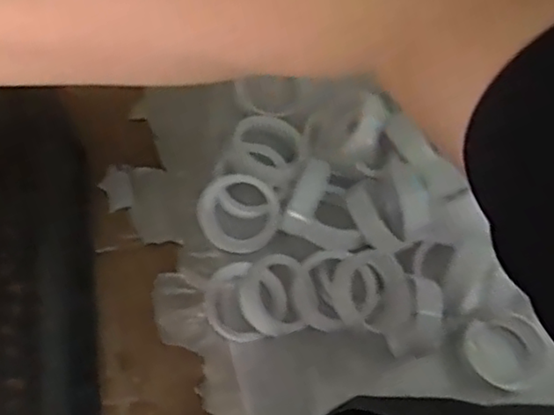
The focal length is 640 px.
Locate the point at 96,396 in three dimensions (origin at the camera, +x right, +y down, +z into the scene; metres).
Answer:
(-0.120, 0.127, 0.406)

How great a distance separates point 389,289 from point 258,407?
0.12 meters

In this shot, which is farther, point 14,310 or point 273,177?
point 273,177

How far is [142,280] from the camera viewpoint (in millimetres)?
438

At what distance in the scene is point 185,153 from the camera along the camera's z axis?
474 mm

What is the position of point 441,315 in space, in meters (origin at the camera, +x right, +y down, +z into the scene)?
(0.099, 0.068, 0.415)

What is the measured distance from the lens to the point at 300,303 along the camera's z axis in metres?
0.43

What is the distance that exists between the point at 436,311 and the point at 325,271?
76mm

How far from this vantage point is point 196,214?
1.457 feet

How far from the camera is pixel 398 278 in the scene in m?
0.44

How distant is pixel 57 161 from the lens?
44.5 cm

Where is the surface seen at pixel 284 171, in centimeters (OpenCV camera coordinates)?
(0.3, -2.4, 45.7)

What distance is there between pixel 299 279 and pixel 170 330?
0.310ft

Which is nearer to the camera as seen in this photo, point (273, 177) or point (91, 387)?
point (91, 387)

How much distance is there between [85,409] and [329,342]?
0.17m

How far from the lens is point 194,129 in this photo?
46.9 centimetres

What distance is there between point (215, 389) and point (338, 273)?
0.11 meters

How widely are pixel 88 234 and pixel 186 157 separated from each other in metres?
0.09

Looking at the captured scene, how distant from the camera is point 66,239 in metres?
0.44

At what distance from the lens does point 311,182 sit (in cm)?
42.8
